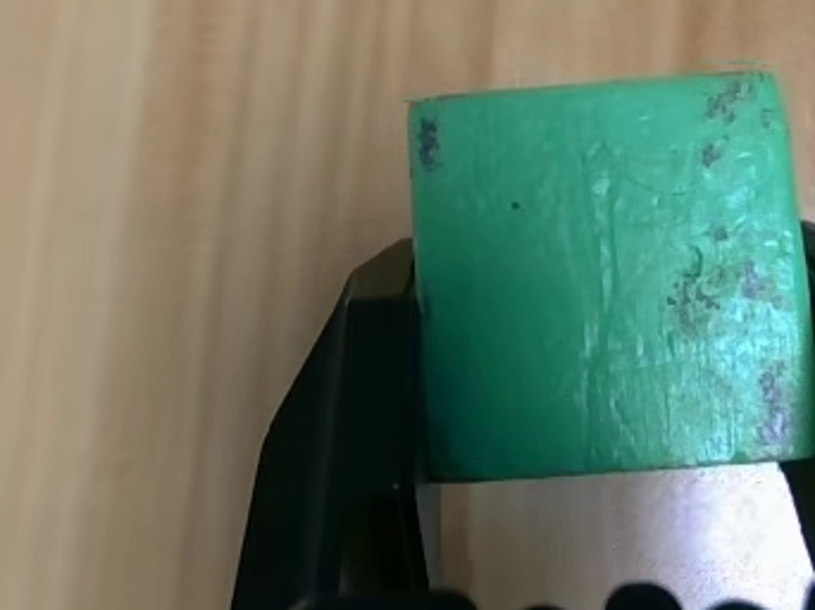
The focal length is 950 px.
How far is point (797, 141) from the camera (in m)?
0.20
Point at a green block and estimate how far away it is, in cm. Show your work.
Pixel: (613, 289)
Edge pixels: (418, 288), (803, 262)
Apparent span = sqrt((803 - 418)**2 + (288 - 262)**2) = 386 px
True span ~ 4.0 cm
Distance = focal length * true span / apparent span = 950 * 4.0 / 386 = 9.8 cm
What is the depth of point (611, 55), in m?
0.21
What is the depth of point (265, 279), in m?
0.20
